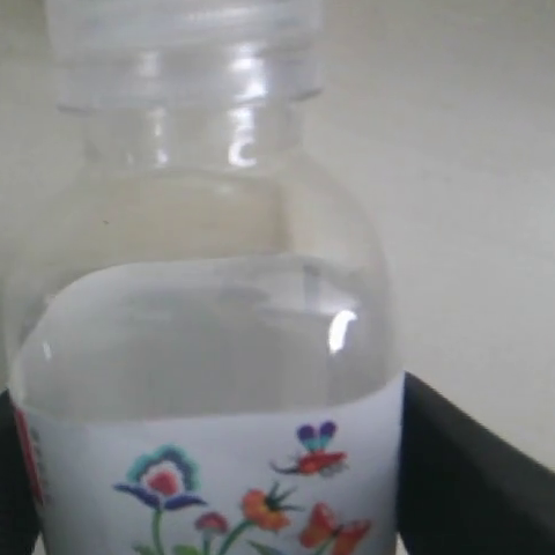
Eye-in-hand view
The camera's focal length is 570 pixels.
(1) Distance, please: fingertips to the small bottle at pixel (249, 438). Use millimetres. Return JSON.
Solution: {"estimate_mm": 43}
